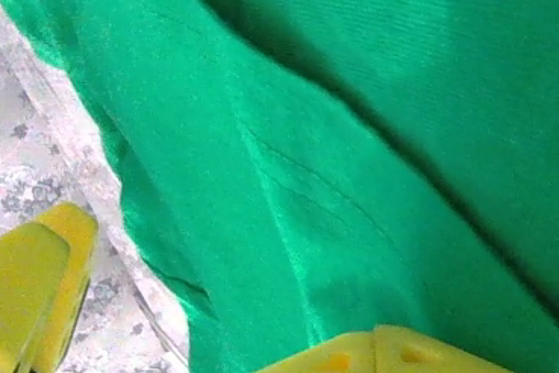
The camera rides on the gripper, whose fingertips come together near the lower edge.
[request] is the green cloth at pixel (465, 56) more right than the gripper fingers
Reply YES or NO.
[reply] YES
